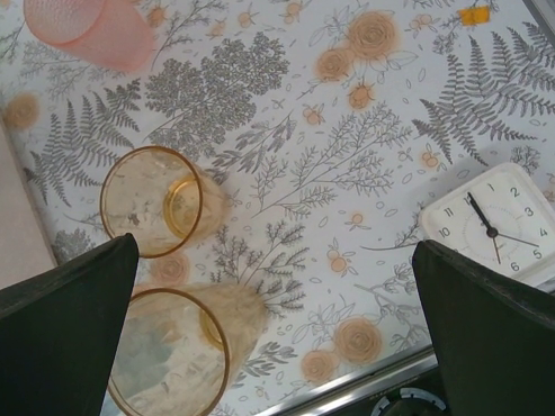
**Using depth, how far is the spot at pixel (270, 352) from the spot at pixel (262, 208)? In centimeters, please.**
I get 12.7 cm.

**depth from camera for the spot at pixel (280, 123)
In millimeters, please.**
Its depth is about 401 mm.

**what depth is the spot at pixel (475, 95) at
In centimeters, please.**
It's roughly 36.6 cm from the lens.

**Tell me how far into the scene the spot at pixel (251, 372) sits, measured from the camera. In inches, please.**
The spot at pixel (251, 372) sits about 15.5 in away.

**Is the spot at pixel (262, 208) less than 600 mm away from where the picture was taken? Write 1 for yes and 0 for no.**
1

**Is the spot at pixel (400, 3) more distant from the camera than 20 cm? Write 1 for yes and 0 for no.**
1

